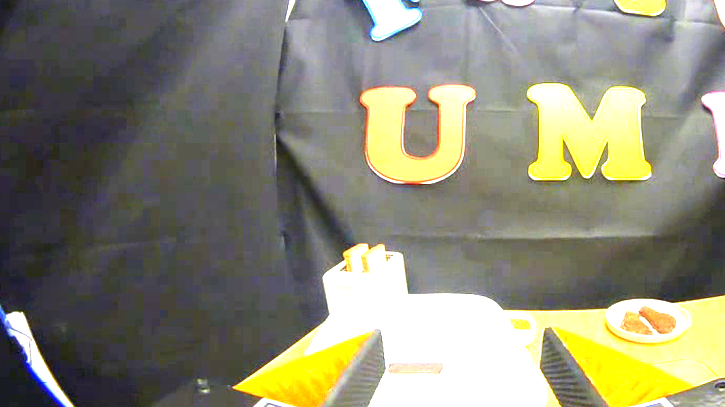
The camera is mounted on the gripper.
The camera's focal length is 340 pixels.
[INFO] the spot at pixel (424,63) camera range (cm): 82
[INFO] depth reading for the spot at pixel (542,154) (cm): 72
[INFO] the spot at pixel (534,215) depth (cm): 74
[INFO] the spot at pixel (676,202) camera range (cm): 56
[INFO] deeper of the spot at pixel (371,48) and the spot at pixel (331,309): spot at pixel (371,48)
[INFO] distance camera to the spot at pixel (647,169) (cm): 61
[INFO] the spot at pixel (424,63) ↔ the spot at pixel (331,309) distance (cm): 72
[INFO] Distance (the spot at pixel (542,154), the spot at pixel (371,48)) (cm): 58
